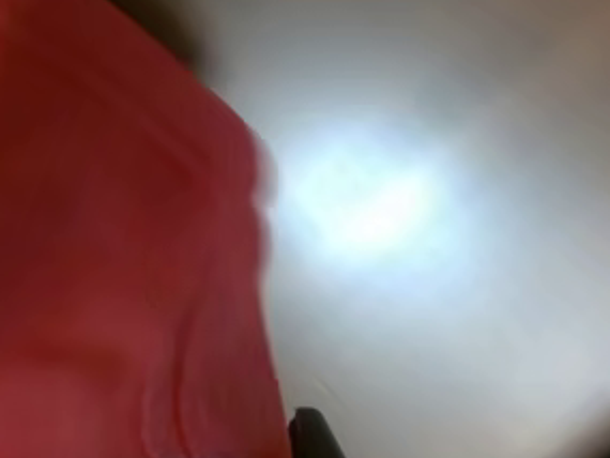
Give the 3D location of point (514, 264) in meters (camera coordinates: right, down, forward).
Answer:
(0.063, 0.011, 0.214)

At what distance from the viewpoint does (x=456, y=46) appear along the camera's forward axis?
0.172 meters

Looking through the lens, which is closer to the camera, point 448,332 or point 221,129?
point 221,129

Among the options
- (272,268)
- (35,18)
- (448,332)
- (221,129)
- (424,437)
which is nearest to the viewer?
(35,18)

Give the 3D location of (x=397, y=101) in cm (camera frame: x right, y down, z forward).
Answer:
(2.3, -3.2, 17.7)

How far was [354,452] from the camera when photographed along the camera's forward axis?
9.69 inches

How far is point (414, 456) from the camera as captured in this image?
0.254 m

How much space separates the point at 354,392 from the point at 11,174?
0.128 m

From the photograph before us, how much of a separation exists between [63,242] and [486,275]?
0.406 feet

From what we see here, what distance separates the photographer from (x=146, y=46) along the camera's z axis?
0.512ft

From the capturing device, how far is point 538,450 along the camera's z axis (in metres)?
0.265

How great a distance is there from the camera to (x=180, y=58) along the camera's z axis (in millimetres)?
160

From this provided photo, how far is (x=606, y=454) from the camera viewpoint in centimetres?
27.6

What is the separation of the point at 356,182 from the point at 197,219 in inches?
1.71

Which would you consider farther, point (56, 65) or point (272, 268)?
point (272, 268)

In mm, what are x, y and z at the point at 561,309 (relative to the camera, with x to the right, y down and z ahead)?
(83, 26, 229)

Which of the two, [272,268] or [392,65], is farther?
[272,268]

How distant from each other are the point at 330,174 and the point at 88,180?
0.062 m

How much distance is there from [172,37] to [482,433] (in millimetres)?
178

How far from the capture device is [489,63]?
0.177 metres

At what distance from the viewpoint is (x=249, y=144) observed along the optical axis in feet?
0.571

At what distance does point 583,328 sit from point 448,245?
0.066 metres

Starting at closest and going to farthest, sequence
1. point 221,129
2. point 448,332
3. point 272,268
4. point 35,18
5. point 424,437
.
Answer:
1. point 35,18
2. point 221,129
3. point 272,268
4. point 448,332
5. point 424,437
